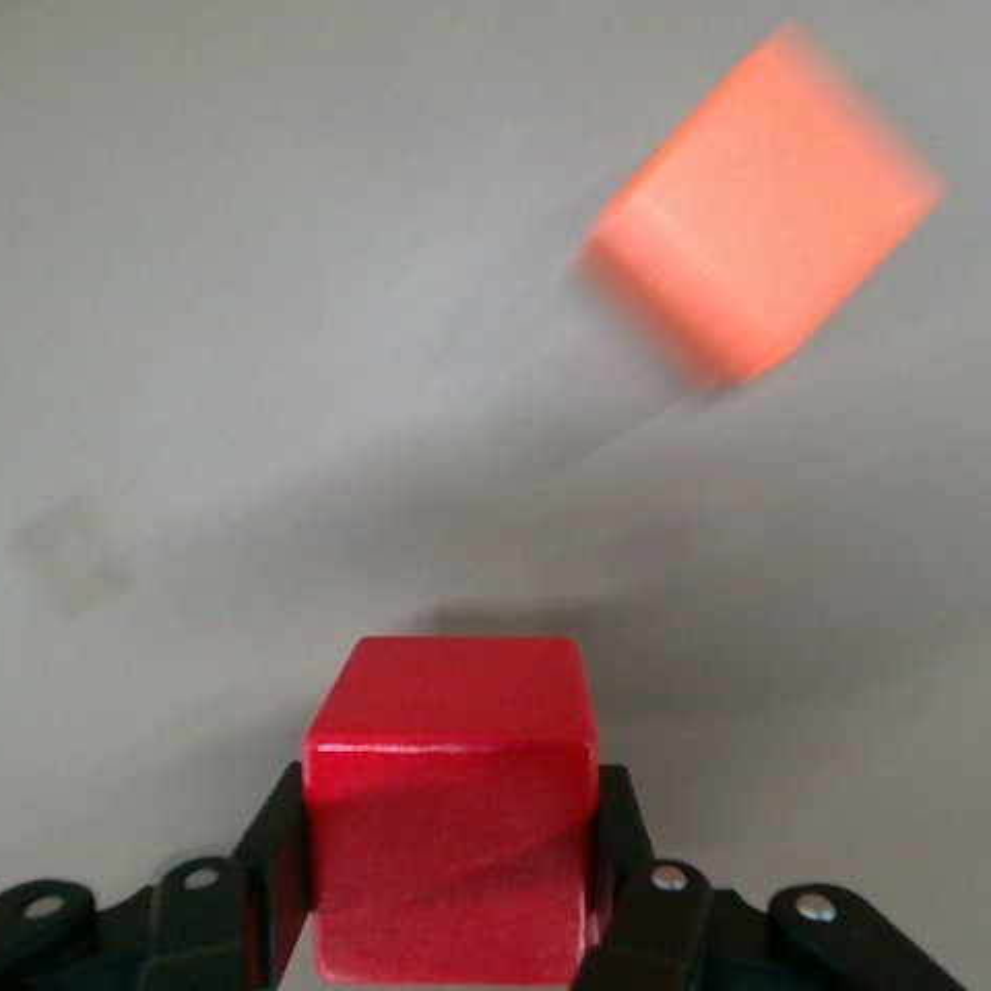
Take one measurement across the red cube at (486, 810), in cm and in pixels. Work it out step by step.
Actual size ≈ 4.9 cm
Edges: (307, 808), (592, 812)
Size in pixels = √((592 − 307)² + (812 − 808)²) = 285 px
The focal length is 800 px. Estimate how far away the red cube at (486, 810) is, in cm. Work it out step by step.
Depth = focal length × actual size / size in pixels = 800 × 4.9 / 285 = 13.8 cm
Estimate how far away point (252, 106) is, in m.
0.191
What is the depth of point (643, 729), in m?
0.215
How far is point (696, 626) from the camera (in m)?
0.212
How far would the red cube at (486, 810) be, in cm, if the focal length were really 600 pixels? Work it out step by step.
Depth = focal length × actual size / size in pixels = 600 × 4.9 / 285 = 10.3 cm
